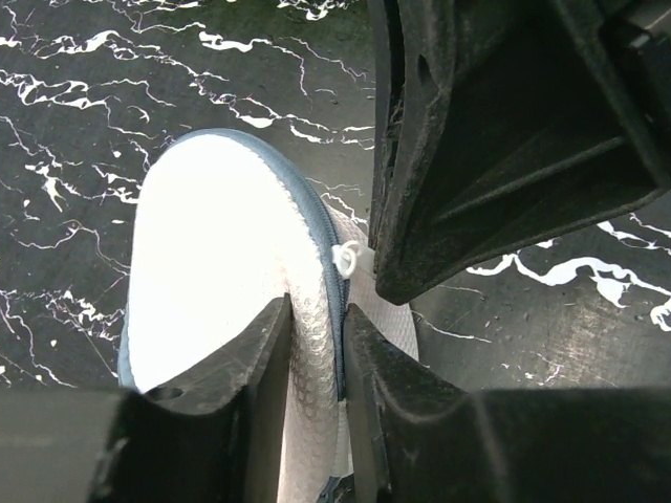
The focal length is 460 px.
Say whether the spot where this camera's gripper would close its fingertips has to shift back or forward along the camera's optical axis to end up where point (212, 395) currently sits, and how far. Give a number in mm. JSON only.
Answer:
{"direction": "back", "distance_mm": 77}

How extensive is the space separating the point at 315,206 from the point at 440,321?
163mm

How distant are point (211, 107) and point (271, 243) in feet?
0.798

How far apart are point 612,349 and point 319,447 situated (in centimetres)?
20.2

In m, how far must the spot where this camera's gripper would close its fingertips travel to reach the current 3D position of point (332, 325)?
0.019

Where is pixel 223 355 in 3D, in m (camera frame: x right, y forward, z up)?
(-0.023, 0.094, -0.022)

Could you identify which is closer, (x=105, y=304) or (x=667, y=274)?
(x=667, y=274)

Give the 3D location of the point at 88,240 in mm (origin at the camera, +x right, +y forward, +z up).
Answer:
(-193, 346, 9)

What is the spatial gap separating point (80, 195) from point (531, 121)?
14.09 inches

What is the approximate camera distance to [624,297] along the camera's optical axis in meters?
0.261

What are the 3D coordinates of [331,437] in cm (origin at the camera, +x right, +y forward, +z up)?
(-0.1, 13.2, -5.4)

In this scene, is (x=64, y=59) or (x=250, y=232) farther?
(x=64, y=59)

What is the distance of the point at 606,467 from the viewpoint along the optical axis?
3.0 cm

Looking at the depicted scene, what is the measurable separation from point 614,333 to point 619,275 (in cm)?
3.4

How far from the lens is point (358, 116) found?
1.067 feet

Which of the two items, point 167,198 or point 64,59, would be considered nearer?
point 167,198

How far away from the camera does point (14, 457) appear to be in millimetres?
29

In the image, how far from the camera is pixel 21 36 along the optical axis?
42.1 centimetres

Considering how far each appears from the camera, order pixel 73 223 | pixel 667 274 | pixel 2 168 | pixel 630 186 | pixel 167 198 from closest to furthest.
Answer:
pixel 630 186
pixel 167 198
pixel 667 274
pixel 73 223
pixel 2 168

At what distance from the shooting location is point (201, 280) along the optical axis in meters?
0.179

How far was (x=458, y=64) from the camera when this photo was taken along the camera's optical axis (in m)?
0.082

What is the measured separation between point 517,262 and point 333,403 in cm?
18.8

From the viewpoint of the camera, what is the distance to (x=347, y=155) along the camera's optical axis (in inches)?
12.56

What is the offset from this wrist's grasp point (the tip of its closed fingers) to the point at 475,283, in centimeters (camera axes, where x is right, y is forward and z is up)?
(9.2, 13.2, 0.0)

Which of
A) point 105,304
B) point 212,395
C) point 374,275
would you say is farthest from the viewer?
point 105,304

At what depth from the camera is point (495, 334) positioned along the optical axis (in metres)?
0.270

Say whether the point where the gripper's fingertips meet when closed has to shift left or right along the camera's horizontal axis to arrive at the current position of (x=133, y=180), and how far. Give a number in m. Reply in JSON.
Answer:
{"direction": "left", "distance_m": 0.152}
